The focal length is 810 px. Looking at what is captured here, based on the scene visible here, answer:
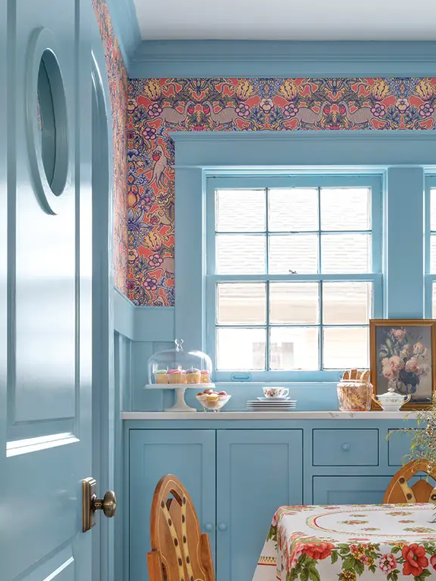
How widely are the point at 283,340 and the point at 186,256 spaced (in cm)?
69

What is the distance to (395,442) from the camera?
3.60 metres

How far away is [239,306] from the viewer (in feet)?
14.5

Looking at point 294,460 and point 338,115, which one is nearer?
point 294,460

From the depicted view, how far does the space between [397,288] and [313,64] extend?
1.23 meters

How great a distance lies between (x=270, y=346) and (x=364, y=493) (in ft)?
3.54

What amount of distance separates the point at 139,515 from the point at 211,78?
2.25 m

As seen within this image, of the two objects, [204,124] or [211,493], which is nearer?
[211,493]

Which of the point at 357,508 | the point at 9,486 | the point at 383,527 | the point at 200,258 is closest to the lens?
the point at 9,486

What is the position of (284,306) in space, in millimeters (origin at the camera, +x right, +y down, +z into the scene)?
(365, 92, 4435)

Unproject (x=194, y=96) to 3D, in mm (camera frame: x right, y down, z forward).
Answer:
(-117, -995, 4381)

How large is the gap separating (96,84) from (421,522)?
1918 millimetres

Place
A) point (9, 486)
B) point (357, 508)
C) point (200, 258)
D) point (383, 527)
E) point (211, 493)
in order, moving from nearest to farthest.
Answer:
point (9, 486) < point (383, 527) < point (357, 508) < point (211, 493) < point (200, 258)

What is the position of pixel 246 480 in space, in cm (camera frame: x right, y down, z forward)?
(13, 86, 363)

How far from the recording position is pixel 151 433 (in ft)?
12.0

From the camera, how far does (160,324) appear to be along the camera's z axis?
4.28 meters

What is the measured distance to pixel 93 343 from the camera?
3.14m

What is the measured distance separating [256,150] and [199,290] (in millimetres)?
789

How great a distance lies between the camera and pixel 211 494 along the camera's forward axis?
3.63 meters

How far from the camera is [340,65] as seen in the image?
171 inches

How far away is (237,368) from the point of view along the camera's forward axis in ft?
14.3

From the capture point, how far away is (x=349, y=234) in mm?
4462

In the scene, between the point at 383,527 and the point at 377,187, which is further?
the point at 377,187
